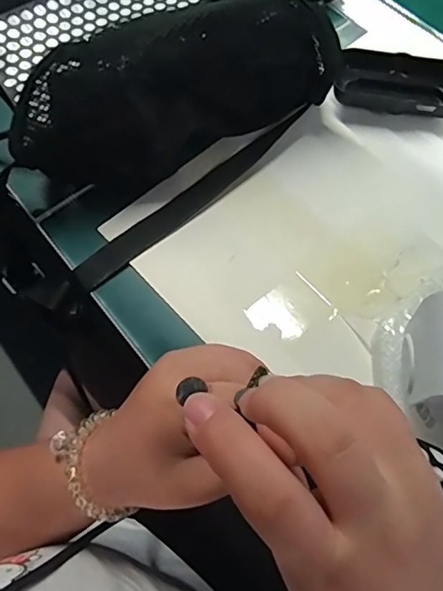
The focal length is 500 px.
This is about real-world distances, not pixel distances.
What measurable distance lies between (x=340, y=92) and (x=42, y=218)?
0.264 metres

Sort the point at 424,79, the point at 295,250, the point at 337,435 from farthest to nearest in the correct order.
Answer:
1. the point at 424,79
2. the point at 295,250
3. the point at 337,435

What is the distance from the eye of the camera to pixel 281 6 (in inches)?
13.76

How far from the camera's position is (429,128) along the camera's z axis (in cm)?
40.9

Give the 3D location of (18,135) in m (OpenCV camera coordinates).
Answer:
(-0.140, -0.112, 0.366)

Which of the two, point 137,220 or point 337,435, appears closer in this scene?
point 337,435

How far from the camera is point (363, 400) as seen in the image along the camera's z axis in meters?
0.165

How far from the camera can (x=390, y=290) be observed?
345mm

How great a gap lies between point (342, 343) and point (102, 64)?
0.266 metres

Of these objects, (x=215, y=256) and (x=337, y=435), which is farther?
(x=215, y=256)

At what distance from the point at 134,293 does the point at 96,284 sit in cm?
2.9

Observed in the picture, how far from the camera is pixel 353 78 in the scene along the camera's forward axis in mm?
429

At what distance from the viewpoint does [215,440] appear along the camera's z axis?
143 millimetres

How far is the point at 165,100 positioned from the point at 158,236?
9.8 cm

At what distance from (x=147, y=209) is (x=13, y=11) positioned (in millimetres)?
236

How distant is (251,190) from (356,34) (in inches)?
8.10

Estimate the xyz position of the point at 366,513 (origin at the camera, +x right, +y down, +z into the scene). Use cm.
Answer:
(4.3, 6.4, 14.4)

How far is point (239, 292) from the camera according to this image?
36.6 centimetres

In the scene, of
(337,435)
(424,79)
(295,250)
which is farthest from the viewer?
(424,79)

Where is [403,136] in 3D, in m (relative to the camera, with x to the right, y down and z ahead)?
(0.154, -0.134, 0.408)

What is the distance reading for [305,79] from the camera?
0.386 meters

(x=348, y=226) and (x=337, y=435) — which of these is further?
(x=348, y=226)

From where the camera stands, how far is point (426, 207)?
1.228 ft
